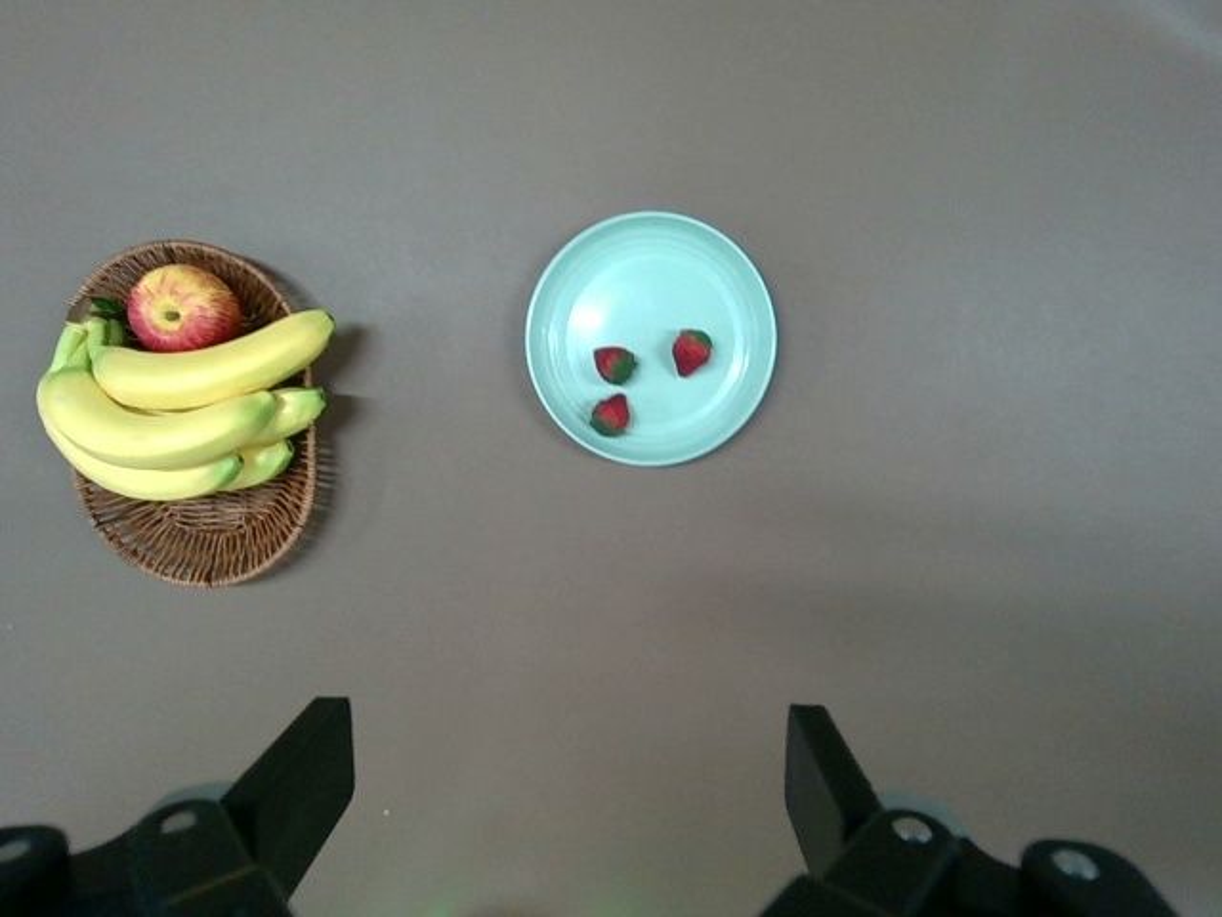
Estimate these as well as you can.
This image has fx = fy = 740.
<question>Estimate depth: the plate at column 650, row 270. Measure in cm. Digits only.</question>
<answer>59.4</answer>
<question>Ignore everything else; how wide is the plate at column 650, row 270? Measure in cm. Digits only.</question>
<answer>19.9</answer>
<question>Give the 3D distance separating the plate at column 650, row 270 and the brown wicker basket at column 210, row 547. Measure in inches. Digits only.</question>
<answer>17.1</answer>
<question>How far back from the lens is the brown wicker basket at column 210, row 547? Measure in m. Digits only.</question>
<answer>0.623</answer>
